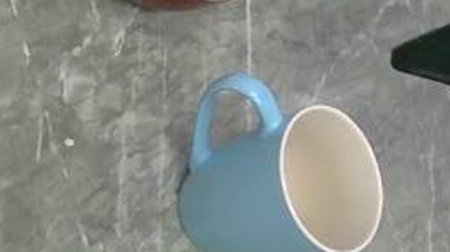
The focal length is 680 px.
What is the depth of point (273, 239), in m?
0.36
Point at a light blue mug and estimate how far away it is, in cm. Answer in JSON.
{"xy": [263, 194], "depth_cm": 34.8}
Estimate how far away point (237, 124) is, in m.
0.47
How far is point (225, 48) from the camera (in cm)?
47.4
